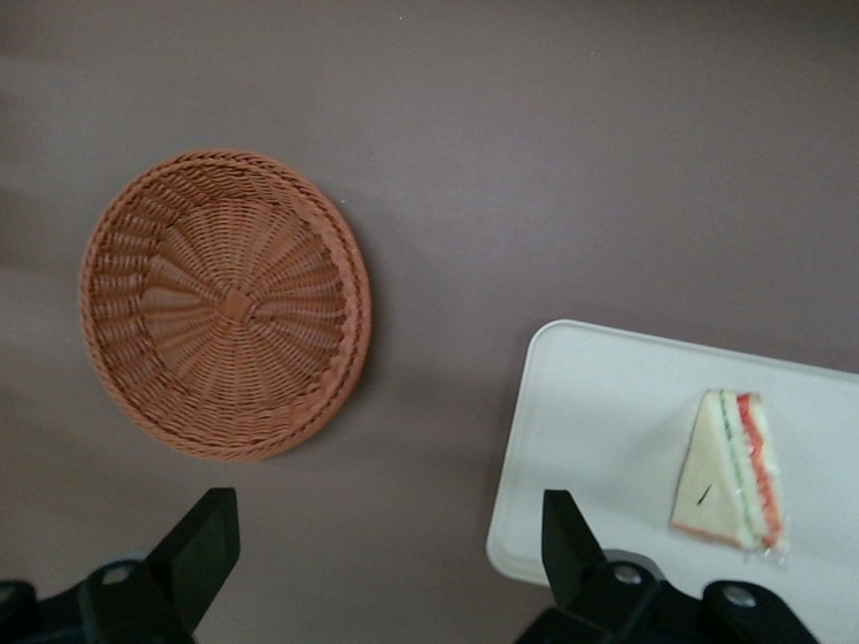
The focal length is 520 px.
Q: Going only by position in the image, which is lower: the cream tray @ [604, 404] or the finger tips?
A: the finger tips
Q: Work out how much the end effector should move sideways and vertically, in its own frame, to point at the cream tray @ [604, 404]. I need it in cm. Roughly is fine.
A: right 18, down 8
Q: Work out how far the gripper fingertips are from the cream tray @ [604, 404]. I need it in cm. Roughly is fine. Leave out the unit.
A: 39
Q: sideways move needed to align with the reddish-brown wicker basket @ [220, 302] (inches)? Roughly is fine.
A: left 8
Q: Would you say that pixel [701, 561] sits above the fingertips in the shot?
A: no
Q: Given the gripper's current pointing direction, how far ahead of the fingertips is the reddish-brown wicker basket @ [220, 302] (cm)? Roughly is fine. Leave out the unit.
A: 37
